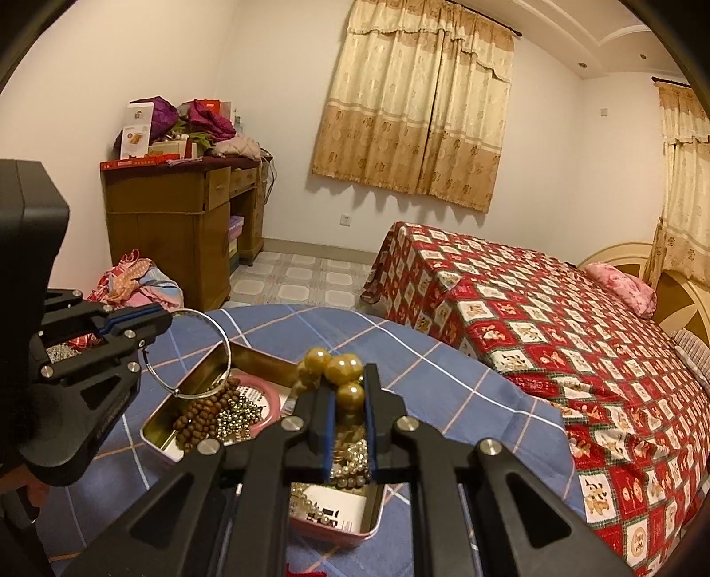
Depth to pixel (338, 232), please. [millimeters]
roughly 2246mm

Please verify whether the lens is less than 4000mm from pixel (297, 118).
yes

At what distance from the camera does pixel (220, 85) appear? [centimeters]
roughly 150.3cm

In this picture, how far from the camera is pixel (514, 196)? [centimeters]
roughly 204.8cm

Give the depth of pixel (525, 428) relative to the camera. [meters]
roughly 0.257m

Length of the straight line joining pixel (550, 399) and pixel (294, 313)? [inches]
roughly 17.3in

